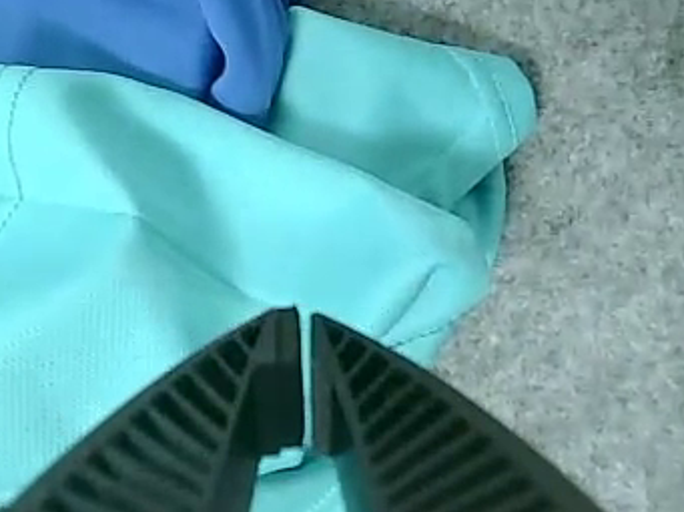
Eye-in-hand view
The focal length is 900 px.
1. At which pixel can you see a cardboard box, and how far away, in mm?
no cardboard box in view
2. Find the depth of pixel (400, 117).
about 233 mm
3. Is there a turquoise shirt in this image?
yes
